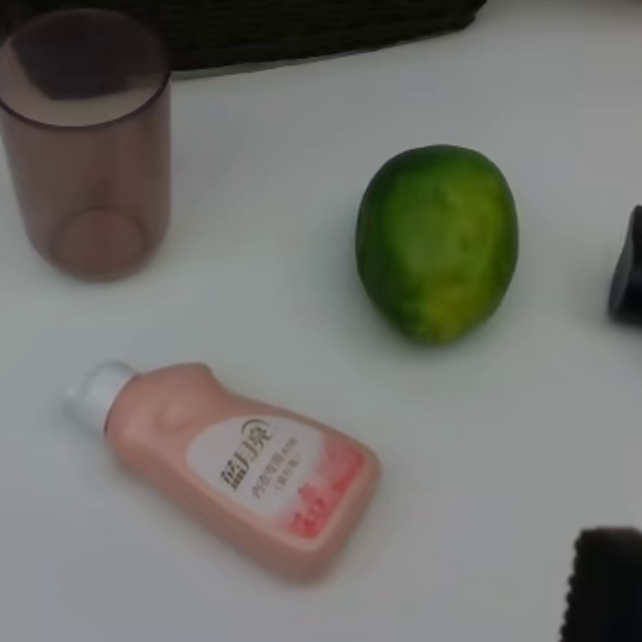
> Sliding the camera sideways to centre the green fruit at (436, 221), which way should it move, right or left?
right
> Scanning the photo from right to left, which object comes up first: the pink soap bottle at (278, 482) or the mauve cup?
the pink soap bottle
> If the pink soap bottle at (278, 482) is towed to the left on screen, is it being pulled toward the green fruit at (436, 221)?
no
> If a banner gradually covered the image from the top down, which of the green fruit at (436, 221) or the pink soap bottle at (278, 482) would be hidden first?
the green fruit
